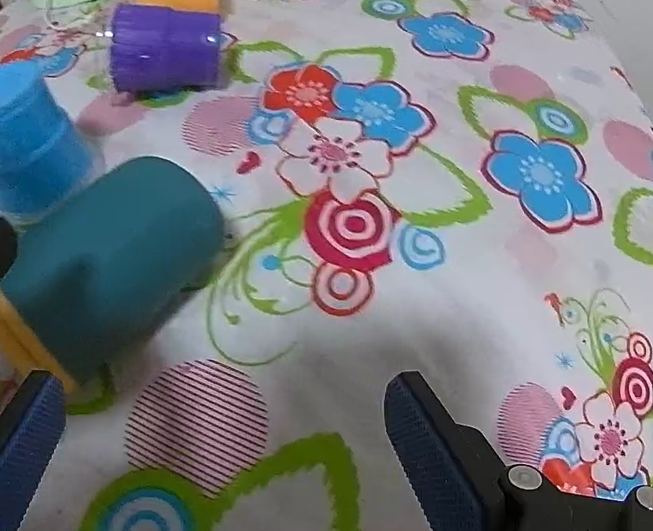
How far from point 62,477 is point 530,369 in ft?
0.67

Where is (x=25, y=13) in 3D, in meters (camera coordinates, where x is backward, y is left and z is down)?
(-0.438, 0.344, -0.305)

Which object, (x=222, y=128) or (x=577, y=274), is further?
(x=222, y=128)

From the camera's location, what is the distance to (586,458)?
175 mm

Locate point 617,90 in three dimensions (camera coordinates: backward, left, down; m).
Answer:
(-0.338, -0.255, -0.139)

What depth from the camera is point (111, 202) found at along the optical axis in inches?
7.12

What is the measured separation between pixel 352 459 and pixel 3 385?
160mm

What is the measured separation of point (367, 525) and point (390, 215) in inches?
5.83

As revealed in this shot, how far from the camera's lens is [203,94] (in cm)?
31.3

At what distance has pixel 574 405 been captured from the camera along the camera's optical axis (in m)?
0.19

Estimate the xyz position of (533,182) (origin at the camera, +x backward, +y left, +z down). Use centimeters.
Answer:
(-26.7, -12.5, -4.7)

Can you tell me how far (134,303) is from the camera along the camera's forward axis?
18.0 cm

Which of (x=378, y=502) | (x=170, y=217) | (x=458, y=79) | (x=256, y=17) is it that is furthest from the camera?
(x=256, y=17)

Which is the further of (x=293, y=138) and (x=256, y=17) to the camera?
(x=256, y=17)

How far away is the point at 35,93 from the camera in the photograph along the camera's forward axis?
0.20m

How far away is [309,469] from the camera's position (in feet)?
0.57

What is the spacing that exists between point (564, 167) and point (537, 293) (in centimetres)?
10.3

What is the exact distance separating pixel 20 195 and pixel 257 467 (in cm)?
19.0

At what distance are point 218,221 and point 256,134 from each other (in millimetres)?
97

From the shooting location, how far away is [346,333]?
8.24 inches

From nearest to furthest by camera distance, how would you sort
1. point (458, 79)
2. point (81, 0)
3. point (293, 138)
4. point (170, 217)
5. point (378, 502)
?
point (378, 502)
point (170, 217)
point (293, 138)
point (458, 79)
point (81, 0)

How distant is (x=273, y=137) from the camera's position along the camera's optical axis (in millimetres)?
284

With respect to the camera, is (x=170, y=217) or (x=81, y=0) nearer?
(x=170, y=217)
